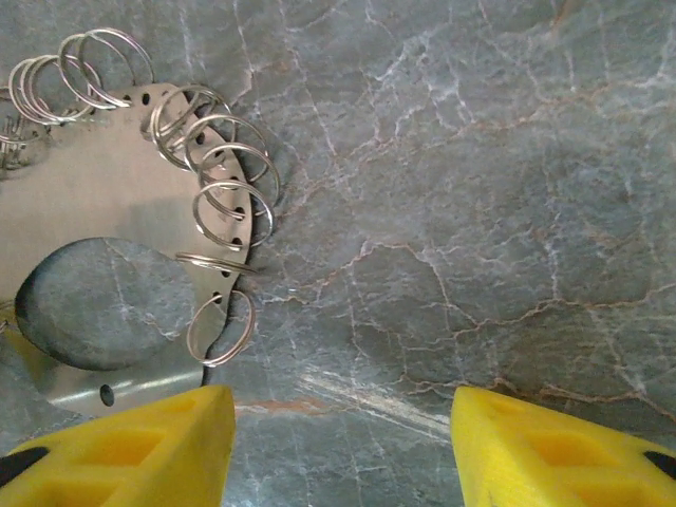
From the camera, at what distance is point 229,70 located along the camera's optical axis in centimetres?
11.9

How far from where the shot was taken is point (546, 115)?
0.083 meters

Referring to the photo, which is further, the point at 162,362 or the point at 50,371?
the point at 50,371

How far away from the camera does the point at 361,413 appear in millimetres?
111

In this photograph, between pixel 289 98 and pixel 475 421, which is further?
pixel 289 98

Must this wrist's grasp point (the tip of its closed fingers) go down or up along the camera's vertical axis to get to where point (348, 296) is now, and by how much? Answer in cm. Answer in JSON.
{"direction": "up", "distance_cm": 2.3}

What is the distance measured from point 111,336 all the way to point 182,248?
56mm

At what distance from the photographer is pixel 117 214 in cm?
15.0

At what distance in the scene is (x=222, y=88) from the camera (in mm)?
121

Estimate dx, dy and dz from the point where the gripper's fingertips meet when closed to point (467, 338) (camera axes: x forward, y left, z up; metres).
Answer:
(0.002, -0.029, 0.015)

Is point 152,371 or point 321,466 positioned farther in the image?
point 152,371

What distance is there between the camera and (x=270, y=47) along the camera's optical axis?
112 millimetres

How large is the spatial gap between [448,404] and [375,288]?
33 millimetres

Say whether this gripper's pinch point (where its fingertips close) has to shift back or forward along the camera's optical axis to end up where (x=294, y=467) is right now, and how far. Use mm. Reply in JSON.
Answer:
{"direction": "forward", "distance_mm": 30}

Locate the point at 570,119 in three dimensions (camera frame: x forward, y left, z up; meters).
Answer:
(0.081, -0.045, 0.026)

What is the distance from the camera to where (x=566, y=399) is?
87 millimetres

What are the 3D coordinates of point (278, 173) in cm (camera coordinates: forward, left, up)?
(11.5, 1.8, 2.1)

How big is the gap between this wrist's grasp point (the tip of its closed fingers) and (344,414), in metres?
0.022

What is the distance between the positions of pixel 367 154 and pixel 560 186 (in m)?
0.044

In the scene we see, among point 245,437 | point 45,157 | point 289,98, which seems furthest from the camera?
point 45,157

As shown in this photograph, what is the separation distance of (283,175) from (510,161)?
59 mm

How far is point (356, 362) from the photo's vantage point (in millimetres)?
110

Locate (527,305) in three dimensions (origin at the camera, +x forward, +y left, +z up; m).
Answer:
(0.088, -0.040, -0.012)

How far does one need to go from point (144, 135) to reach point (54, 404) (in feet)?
0.431

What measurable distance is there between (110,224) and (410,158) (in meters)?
0.117

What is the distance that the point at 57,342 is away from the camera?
0.180 m

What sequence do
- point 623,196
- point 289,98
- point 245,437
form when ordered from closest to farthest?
point 623,196
point 289,98
point 245,437
